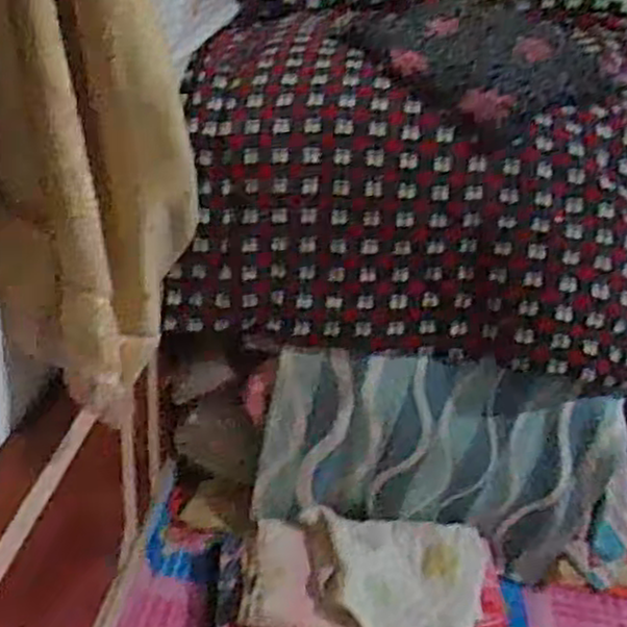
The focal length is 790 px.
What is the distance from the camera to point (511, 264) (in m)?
1.136

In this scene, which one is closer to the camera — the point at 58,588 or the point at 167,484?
the point at 58,588

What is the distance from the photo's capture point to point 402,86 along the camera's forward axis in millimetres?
1169

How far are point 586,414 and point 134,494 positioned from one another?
69.9cm

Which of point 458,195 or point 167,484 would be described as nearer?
point 458,195

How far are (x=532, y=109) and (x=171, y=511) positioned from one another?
0.907 m

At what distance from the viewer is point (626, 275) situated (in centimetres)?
117.7

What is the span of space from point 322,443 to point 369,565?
0.662 ft

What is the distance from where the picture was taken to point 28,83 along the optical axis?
63.6 cm

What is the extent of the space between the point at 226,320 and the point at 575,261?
52.5 centimetres

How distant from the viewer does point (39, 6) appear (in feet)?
1.976

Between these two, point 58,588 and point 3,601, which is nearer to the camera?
point 3,601

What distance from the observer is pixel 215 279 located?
1234mm

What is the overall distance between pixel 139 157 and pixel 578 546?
101.6 cm

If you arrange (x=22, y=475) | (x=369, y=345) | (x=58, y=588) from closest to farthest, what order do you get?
(x=22, y=475)
(x=58, y=588)
(x=369, y=345)

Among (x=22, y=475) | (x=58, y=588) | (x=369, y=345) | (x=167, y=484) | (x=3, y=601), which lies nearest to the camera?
(x=22, y=475)

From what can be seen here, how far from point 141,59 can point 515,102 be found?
26.65 inches

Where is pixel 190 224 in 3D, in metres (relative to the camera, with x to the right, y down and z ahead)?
(-0.112, -0.081, 0.709)

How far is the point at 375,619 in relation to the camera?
1.191 meters

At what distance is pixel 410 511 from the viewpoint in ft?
4.295

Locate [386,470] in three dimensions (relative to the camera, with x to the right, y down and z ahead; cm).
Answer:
(11.9, 25.6, 129.6)

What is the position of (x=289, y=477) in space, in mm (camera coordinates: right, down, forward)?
(-42, 275, 1321)

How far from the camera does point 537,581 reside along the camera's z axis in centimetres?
134.3
